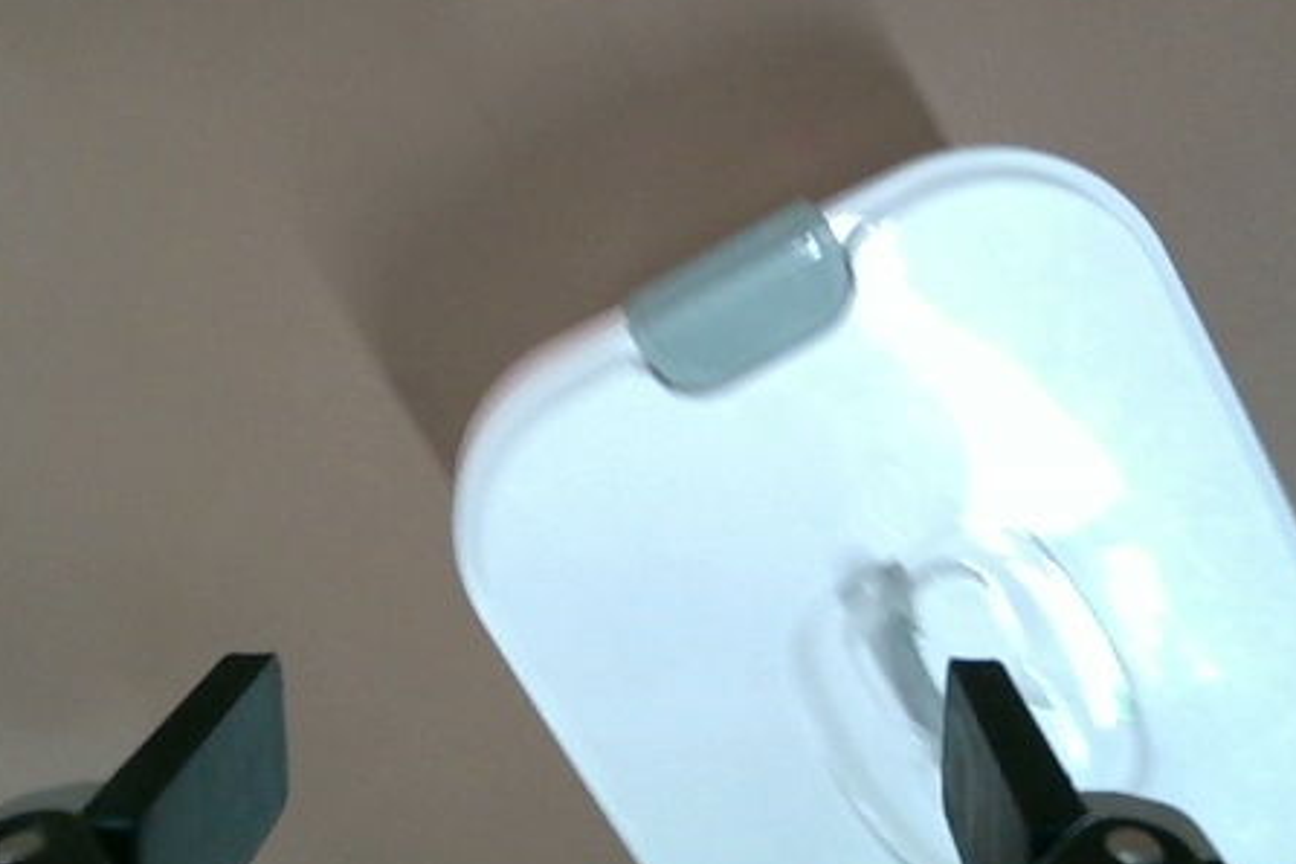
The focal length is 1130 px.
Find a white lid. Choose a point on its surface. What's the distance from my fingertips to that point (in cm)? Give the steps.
Where the fingertips would meet: at (614, 718), depth ≈ 16.4 cm
White lid: at (729, 584), depth ≈ 34.7 cm
Ahead = object depth − fingertip depth = 34.7 − 16.4 = 18.3 cm
Right of the fingertips ≈ 2.4 cm
Down from the fingertips ≈ 2.7 cm
Distance = √(ahead² + right² + down²) = √(18.3² + 2.4² + 2.7²) = 18.7 cm
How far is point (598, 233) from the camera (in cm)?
47.4
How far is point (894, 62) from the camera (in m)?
0.464
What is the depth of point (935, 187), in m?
0.323
